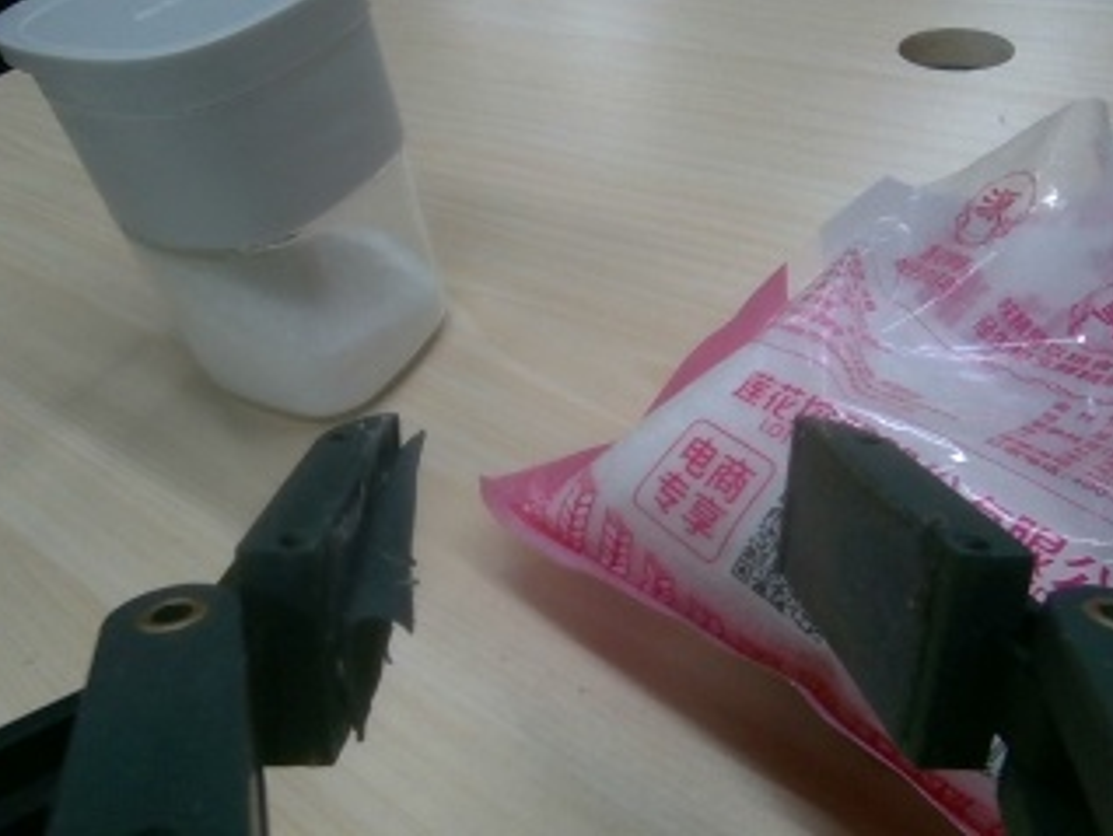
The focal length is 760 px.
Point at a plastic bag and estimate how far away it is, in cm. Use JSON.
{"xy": [1023, 327], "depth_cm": 17.2}
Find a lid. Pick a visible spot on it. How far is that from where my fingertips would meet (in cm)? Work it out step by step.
Where the fingertips would meet: pixel (584, 461), depth ~ 11.2 cm
Lid: pixel (141, 57), depth ~ 16.0 cm
Forward = object depth - fingertip depth = 16.0 - 11.2 = 4.8 cm
Right of the fingertips ~ -9.0 cm
Down from the fingertips ~ -8.2 cm
Distance = sqrt(forward**2 + right**2 + down**2) = sqrt(4.8**2 + (-9.0)**2 + (-8.2)**2) = 13.1 cm
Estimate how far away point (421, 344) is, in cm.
25.3
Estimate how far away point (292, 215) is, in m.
0.19
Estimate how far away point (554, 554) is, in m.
0.17
